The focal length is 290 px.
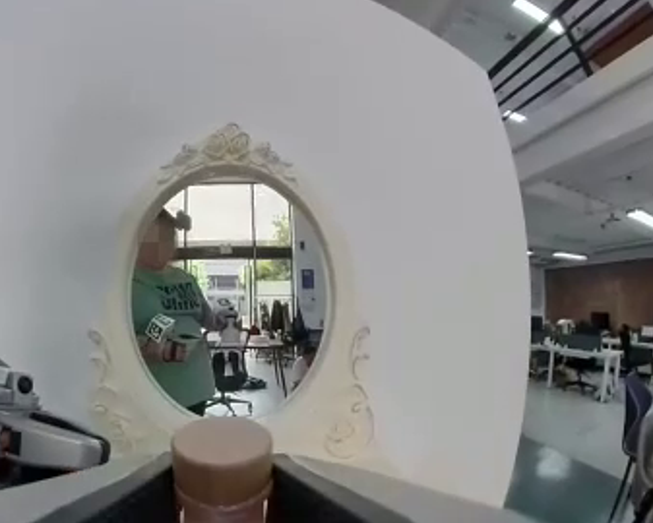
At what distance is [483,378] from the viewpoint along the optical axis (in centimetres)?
76.7

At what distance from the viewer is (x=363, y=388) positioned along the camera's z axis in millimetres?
642

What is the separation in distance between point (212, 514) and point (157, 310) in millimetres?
593

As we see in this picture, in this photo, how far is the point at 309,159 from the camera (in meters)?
0.674

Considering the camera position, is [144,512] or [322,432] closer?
[144,512]

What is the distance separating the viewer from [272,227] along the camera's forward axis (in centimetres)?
67.5

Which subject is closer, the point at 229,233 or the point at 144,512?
the point at 144,512

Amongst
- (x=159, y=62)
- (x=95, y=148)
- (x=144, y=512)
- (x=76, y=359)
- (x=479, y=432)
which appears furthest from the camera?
(x=479, y=432)

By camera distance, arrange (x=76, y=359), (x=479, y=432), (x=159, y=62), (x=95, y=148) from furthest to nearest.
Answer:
(x=479, y=432) → (x=159, y=62) → (x=95, y=148) → (x=76, y=359)

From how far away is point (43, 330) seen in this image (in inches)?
17.40

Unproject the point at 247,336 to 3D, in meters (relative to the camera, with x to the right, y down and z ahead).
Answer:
(-0.172, 0.166, 0.626)

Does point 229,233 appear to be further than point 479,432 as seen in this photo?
No

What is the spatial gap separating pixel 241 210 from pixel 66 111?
537mm

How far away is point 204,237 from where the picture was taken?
0.623 metres

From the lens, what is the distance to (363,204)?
700mm

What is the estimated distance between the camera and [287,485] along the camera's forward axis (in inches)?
2.90

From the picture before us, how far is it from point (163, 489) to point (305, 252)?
24.83 inches

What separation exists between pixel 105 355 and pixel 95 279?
0.172m

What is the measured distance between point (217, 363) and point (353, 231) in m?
0.423

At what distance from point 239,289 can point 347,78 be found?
1.990ft

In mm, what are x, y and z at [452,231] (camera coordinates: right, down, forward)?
(320, -80, 783)

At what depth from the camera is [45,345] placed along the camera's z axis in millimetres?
438

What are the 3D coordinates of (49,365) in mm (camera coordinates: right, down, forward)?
(-614, 220, 433)
